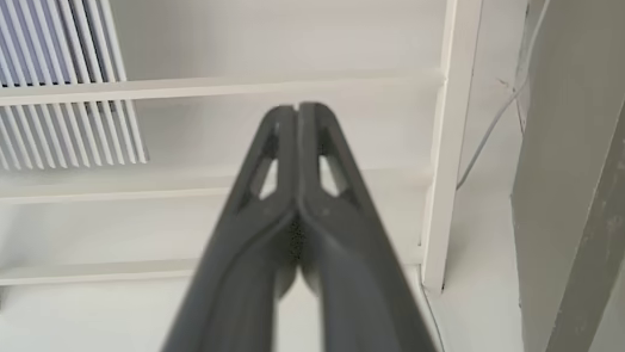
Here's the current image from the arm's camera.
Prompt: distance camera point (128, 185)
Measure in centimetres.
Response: 101.6

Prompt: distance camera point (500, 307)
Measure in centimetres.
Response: 116.6

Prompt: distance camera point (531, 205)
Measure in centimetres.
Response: 106.5

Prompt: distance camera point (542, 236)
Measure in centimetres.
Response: 103.7

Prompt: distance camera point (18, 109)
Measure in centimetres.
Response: 96.2

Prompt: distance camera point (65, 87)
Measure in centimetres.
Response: 86.9

